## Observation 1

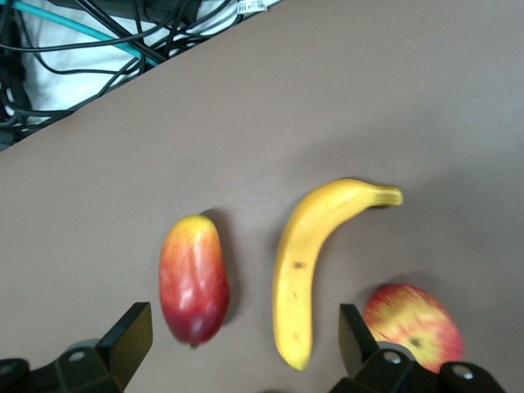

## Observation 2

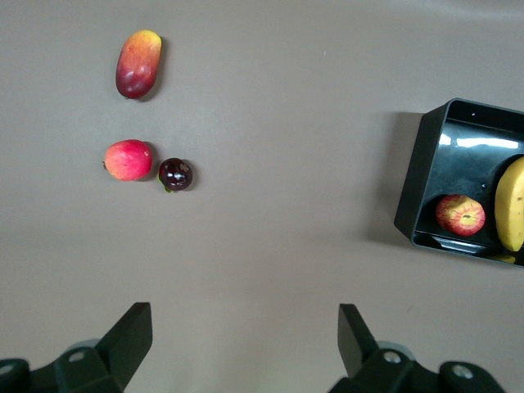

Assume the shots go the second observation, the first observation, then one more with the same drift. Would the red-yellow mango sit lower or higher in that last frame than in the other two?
Lower.
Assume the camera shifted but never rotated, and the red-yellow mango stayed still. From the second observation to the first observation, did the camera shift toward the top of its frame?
Yes.
